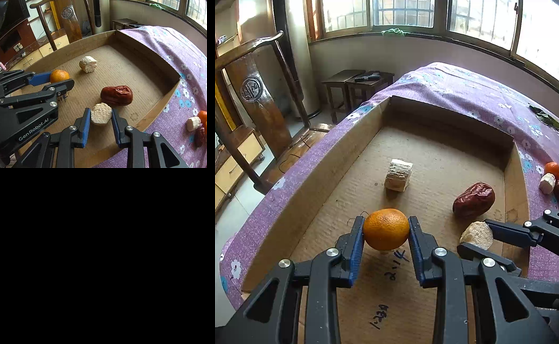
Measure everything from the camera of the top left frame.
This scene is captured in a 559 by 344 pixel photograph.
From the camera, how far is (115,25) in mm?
1264

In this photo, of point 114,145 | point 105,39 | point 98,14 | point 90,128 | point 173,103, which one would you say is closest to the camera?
point 114,145

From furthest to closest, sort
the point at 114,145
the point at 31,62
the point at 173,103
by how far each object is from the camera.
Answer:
the point at 31,62, the point at 173,103, the point at 114,145

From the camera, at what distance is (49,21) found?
49.52 inches

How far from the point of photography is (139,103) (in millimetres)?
146

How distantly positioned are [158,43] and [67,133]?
1.168ft

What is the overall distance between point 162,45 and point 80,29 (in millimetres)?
625

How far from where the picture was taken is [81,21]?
1.549 metres

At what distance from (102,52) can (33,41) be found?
1.963 metres

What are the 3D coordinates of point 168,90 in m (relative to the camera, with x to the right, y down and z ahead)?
(0.135, 0.013, 0.155)

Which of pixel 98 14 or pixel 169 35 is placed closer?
pixel 169 35

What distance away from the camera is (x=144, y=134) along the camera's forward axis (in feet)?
0.235

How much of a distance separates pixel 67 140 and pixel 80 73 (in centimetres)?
13.8

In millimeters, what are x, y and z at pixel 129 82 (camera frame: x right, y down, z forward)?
(49, -3, 168)

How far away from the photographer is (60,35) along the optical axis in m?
1.279

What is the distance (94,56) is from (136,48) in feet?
0.350

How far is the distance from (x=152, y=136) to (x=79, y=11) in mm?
2029

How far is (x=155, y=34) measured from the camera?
304mm

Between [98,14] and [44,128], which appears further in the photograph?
[98,14]

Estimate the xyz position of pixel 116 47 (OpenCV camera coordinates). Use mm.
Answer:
(35, -97, 229)

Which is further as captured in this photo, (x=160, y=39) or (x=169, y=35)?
(x=169, y=35)

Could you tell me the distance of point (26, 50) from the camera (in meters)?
1.175

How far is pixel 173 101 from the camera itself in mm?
146
